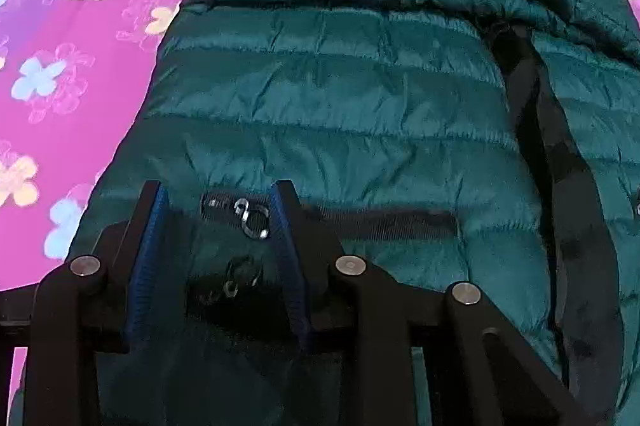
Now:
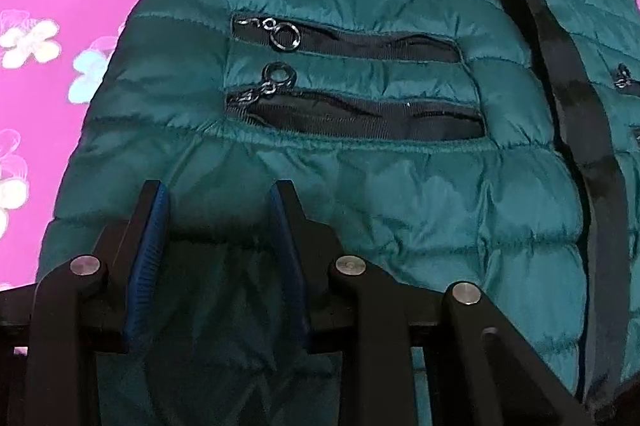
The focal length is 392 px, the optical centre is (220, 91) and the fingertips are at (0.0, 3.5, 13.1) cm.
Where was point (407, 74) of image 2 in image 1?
[391, 260]
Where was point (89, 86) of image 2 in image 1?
[64, 239]
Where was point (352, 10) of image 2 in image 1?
[340, 178]
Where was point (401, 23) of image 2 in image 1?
[395, 192]
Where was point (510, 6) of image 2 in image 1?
[525, 145]
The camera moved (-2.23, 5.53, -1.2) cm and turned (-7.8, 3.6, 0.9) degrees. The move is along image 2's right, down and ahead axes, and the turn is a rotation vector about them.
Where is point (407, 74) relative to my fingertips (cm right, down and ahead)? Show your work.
In image 1: (391, 260)
Lens distortion: too large to triangulate
Depth ≈ 16.0 cm
Right of the camera ≈ 8.3 cm
Down from the camera ≈ -0.8 cm
Offset = (right, down, depth) - fingertips = (8.3, -0.8, 16.0) - (0.0, 3.5, 13.1) = (8.3, -4.3, 2.9) cm
Would closing now pinch that exact spot? no
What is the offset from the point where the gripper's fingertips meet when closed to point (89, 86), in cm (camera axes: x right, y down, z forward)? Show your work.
In image 1: (64, 239)
Lens distortion: too large to triangulate
Depth ≈ 19.2 cm
Right of the camera ≈ -6.7 cm
Down from the camera ≈ -0.3 cm
Offset = (right, down, depth) - fingertips = (-6.7, -0.3, 19.2) - (0.0, 3.5, 13.1) = (-6.7, -3.8, 6.1) cm
Would closing now pinch that exact spot? no
